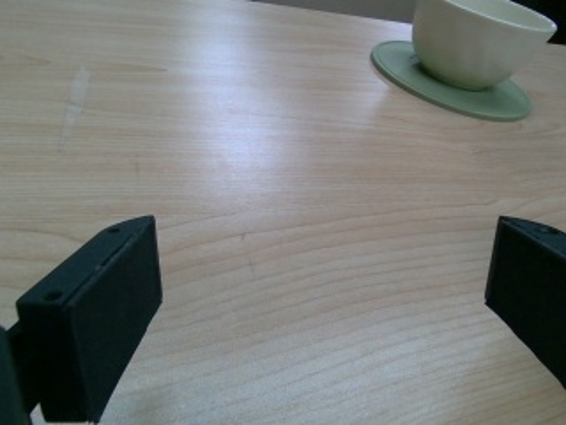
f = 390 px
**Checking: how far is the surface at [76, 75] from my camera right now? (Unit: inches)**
Roughly 9.5 inches

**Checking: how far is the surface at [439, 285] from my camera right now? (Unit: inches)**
Roughly 6.8 inches

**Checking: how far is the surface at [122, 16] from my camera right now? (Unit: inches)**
Roughly 12.7 inches

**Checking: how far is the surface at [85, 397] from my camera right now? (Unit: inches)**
Roughly 2.5 inches

